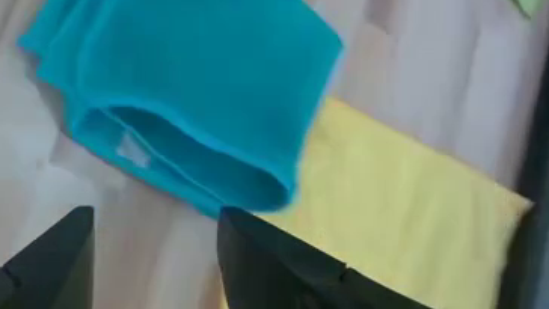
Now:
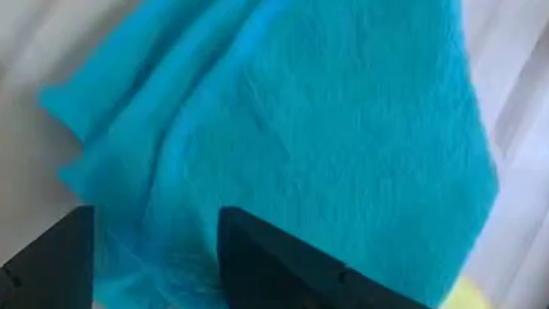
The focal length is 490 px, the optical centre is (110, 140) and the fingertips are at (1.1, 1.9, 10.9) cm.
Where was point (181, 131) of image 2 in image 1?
[87, 43]
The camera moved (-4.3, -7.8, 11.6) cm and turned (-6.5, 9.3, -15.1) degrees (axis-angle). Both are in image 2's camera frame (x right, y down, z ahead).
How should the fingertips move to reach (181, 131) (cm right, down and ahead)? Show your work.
Same point in image 1: (87, 43)
Lens distortion: small
With the camera's turn undone = (87, 43) rotated by (6.5, -9.3, 15.1) degrees = (40, -32)
Disparity in y = -32 - 131 = -163 px
Pixels from centre = -32 - 140 = -172 px
Depth = (focal length * move down - pixels from centre * move ahead) / disparity = (490 * (-7.8) - (-172) * 11.6) / (-163) = (-3822 - (-1995.2)) / (-163) = -1826.8 / (-163) = 11.2 cm
Right of the camera = (x - centre x) * depth / focal length = (181 - 110) * 11.2 / 490 = 1.6 cm
Down from the camera = (y - centre y) * depth / focal length = (131 - 140) * 11.2 / 490 = -0.2 cm
From the fingertips = (right, down, depth) - fingertips = (1.6, -0.2, 11.2) - (1.1, 1.9, 10.9) = (0.5, -2.1, 0.3) cm
Between the fingers? no
